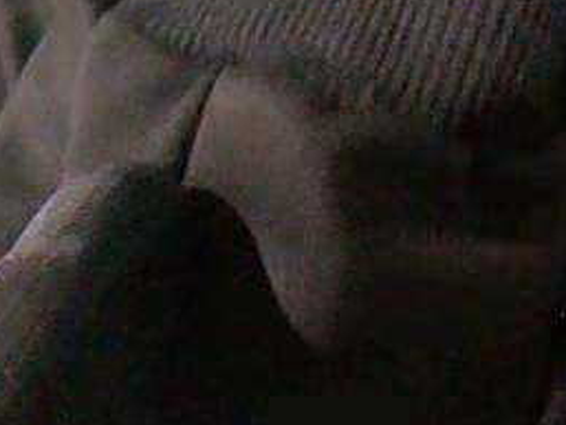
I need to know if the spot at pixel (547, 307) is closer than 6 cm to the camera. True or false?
False
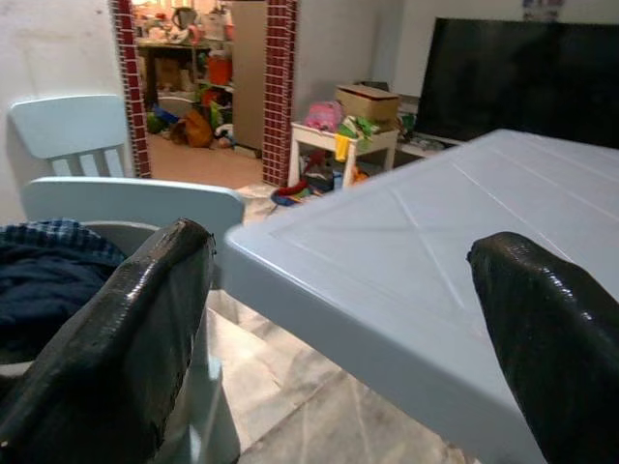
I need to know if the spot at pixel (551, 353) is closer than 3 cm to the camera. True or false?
False
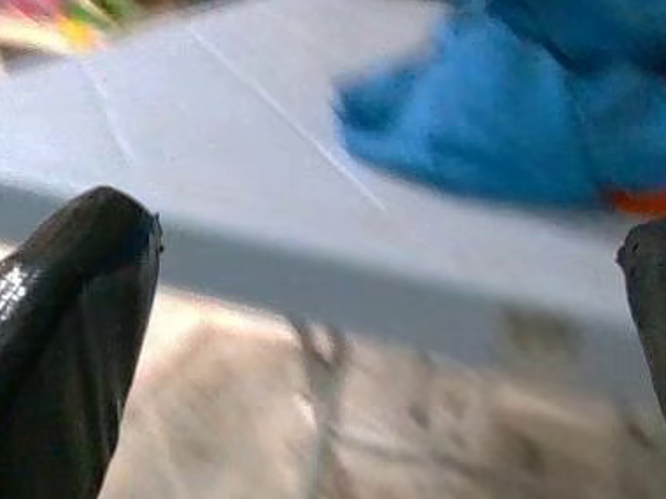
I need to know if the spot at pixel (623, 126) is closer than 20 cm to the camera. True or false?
False
